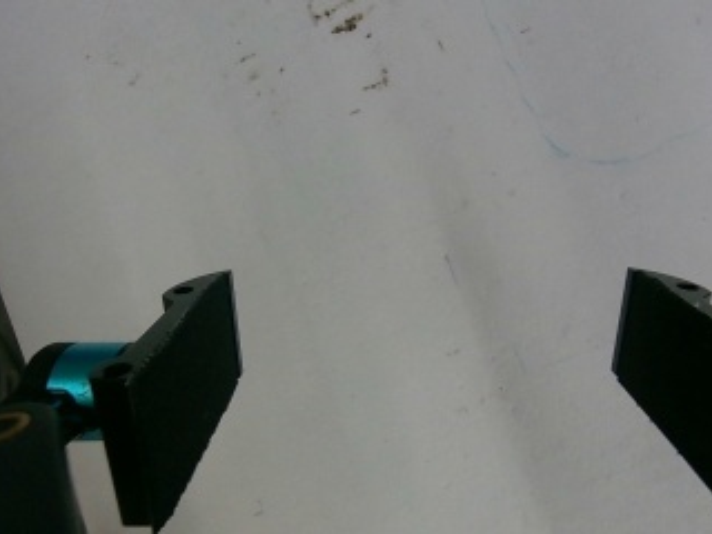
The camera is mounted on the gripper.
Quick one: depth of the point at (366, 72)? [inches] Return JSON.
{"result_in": 9.4}
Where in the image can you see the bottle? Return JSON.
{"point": null}
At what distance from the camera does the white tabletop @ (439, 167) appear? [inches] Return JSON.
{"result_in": 9.1}
